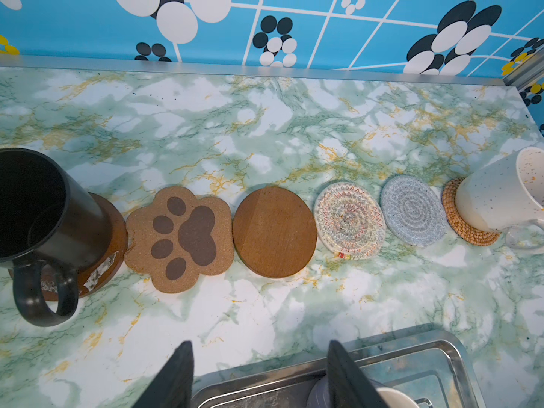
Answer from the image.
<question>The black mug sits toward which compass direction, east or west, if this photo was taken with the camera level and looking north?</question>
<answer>west</answer>
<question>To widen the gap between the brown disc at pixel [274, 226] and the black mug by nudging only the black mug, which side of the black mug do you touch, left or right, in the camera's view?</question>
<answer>right</answer>
